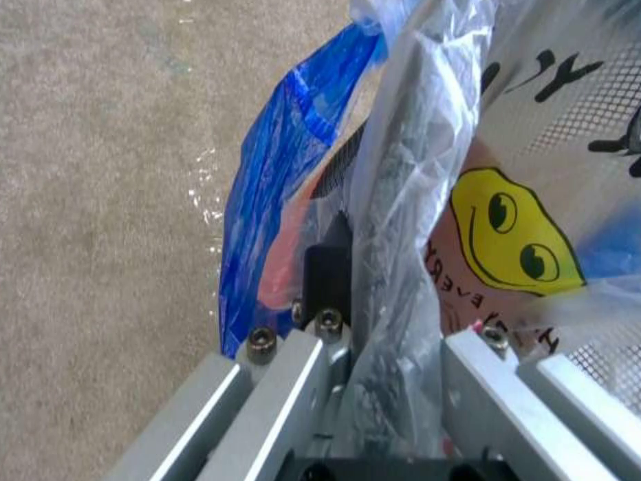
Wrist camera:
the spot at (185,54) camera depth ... 522 mm
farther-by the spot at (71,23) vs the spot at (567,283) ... 277 mm
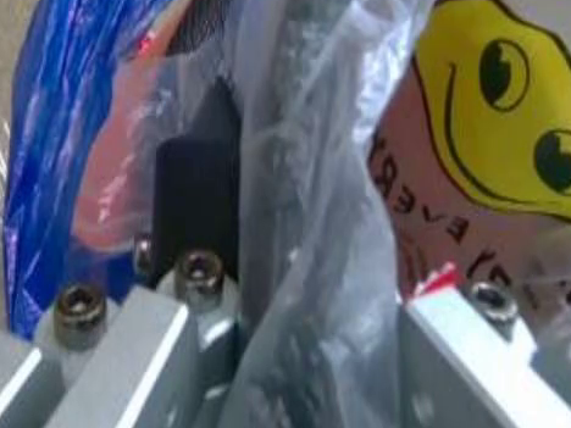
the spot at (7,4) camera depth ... 462 mm
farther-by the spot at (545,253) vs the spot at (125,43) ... 84 mm
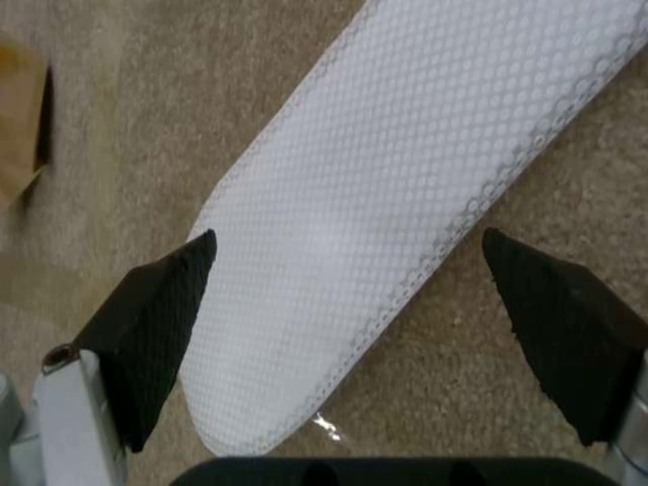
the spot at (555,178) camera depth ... 120 mm
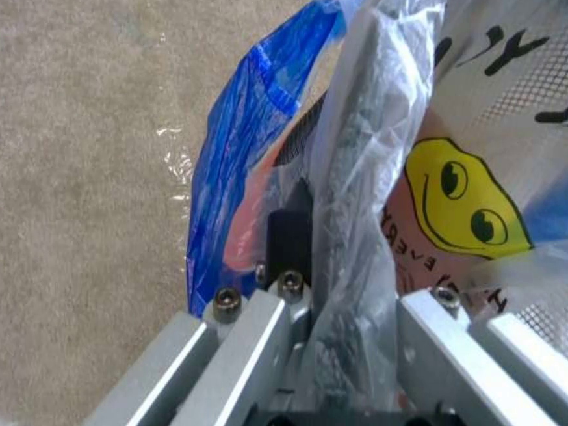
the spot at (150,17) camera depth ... 573 mm
